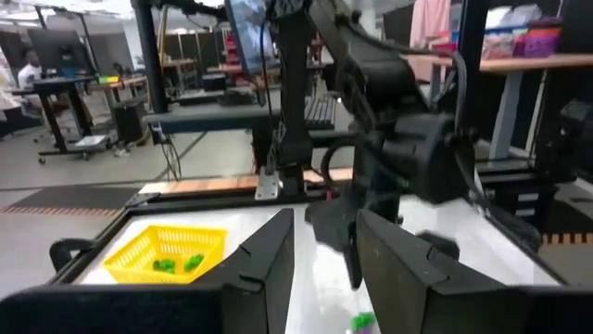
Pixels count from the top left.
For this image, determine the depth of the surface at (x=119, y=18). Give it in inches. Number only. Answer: 179.0
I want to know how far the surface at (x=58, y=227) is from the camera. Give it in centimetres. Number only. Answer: 231.1
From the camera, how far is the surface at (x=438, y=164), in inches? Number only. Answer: 9.9
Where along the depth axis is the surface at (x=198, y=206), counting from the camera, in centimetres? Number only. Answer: 66.4
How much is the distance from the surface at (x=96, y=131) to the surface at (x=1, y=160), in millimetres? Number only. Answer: 1149
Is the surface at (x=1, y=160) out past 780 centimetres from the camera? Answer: no
